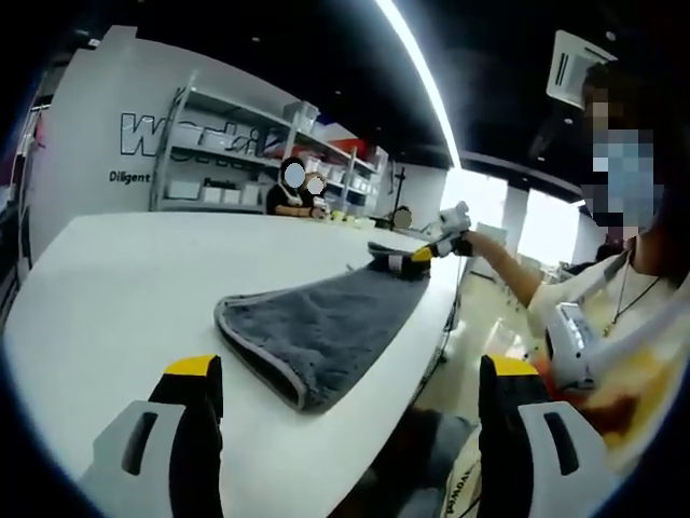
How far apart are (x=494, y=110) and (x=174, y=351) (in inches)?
164.28

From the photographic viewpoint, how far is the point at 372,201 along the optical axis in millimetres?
5187

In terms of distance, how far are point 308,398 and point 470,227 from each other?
0.530 m

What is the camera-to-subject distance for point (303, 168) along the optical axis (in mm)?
1975

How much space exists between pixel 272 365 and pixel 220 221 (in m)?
0.865

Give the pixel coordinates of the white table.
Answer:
(129,303)

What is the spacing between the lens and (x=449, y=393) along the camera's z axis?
1.234m

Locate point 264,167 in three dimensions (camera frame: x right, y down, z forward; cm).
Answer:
(-123.2, -132.9, 300.1)

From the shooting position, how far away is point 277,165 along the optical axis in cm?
258.3

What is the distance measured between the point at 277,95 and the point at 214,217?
9.632 feet

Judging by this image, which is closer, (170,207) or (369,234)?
(369,234)

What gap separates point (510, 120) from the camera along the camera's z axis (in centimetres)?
251.1

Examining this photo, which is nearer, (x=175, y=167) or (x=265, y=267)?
(x=265, y=267)

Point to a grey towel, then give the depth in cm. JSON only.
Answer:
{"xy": [323, 324], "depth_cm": 25.8}

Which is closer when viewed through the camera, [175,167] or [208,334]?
[208,334]

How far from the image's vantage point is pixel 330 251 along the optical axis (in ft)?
2.371

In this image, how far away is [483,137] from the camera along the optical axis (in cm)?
356.8

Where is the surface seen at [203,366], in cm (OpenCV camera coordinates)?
(-7.0, 5.1, 8.4)

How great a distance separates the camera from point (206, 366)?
0.085 metres
